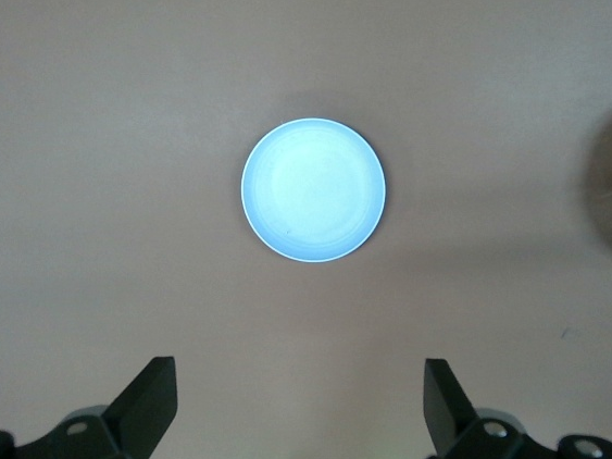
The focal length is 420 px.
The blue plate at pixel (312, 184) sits forty-five centimetres from the gripper's fingertips.
